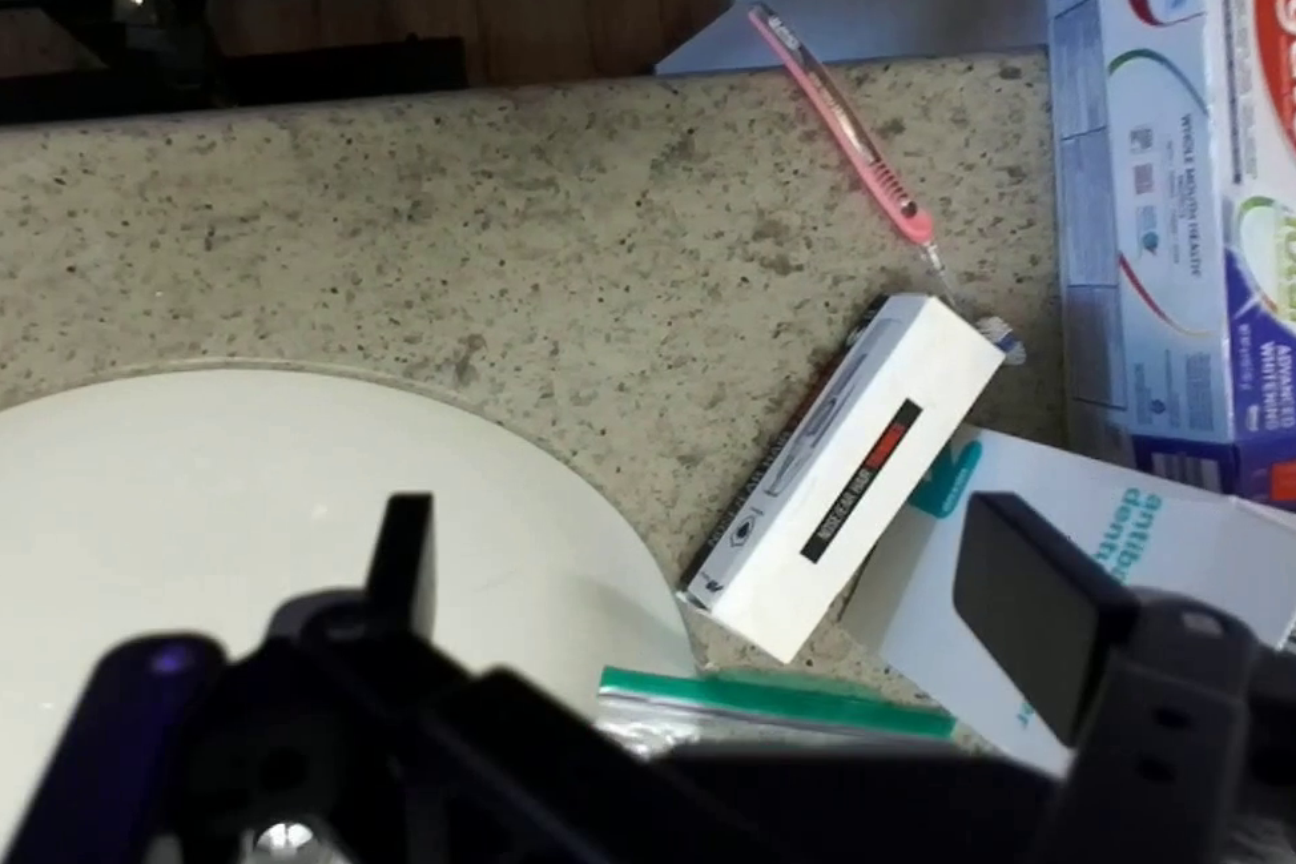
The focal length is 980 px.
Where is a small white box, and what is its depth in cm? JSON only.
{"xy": [842, 482], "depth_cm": 40.6}
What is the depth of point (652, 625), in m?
0.441
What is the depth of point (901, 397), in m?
0.404
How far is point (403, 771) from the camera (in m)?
0.096
